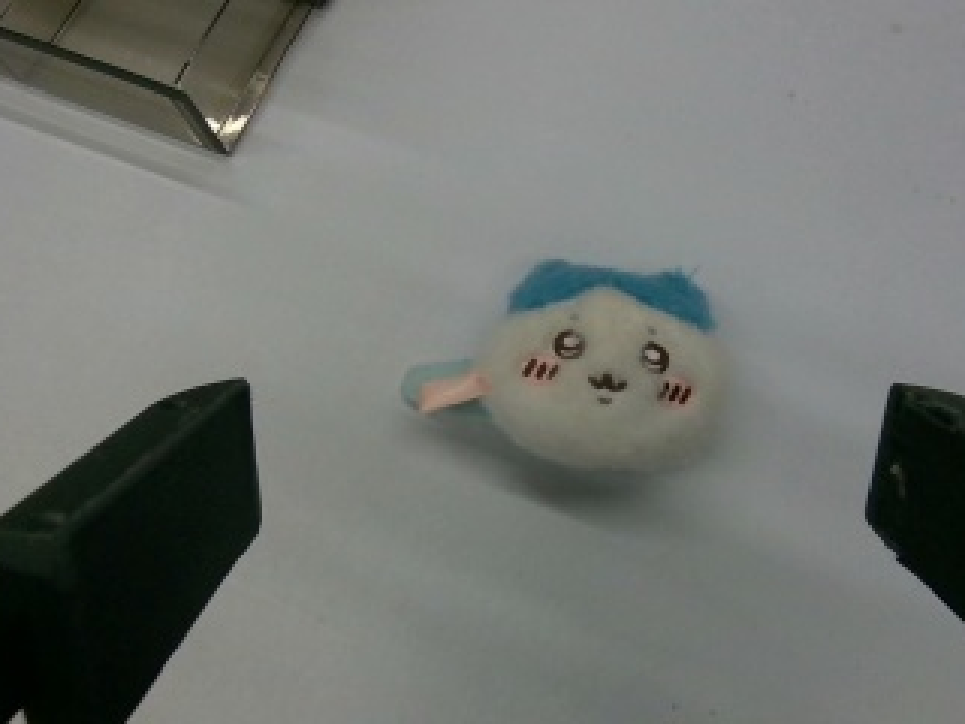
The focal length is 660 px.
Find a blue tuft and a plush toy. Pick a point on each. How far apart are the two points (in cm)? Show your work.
Blue tuft: at (559, 279), depth ≈ 16.5 cm
Plush toy: at (589, 378), depth ≈ 15.4 cm
Gap in the image plane ≈ 2.5 cm
Depth gap = 16.5 − 15.4 = 1.1 cm
Straight-line distance = √(gap in the image plane² + depth gap²) = √(2.5² + 1.1²) = 2.7 cm
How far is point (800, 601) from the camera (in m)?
0.171
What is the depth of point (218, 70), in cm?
22.2
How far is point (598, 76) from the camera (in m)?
0.224
